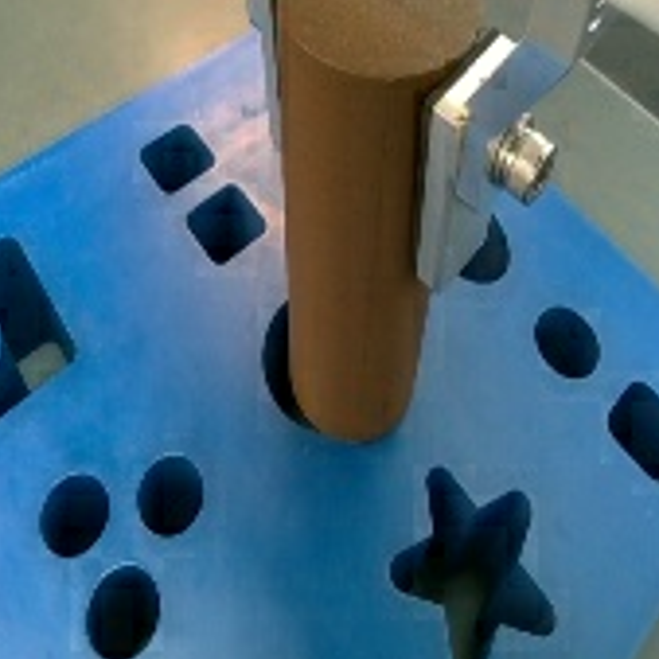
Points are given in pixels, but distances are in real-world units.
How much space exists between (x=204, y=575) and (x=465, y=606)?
0.095 meters

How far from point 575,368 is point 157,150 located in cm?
17.1

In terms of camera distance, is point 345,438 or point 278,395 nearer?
point 345,438

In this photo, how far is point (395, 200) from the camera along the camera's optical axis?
0.123 meters

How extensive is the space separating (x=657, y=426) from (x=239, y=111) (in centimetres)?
17.9

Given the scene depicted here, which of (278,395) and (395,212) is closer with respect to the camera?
(395,212)

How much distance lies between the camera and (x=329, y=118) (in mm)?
113

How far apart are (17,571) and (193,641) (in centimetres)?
4.9

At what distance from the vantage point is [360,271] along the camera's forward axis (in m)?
0.136

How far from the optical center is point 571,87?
0.350 m

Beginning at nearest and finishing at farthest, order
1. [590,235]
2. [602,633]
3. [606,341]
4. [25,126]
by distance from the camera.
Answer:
[602,633] → [606,341] → [590,235] → [25,126]

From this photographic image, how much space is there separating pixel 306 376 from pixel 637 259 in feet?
0.664

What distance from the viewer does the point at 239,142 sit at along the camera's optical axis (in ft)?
0.785

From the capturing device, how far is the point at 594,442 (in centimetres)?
19.1

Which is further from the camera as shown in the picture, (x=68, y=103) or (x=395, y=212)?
(x=68, y=103)

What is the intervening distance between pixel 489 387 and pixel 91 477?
124 millimetres

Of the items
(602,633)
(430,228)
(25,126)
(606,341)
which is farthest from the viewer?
(25,126)

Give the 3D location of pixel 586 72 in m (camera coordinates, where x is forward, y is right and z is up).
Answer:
(0.358, 0.155, 0.116)

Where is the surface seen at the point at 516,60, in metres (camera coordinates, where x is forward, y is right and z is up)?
(0.104, 0.032, 0.035)

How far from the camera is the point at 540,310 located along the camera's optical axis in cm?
21.3

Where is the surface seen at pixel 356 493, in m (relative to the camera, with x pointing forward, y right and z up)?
(0.179, 0.008, -0.036)

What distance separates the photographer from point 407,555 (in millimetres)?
175

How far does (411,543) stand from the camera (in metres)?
0.174
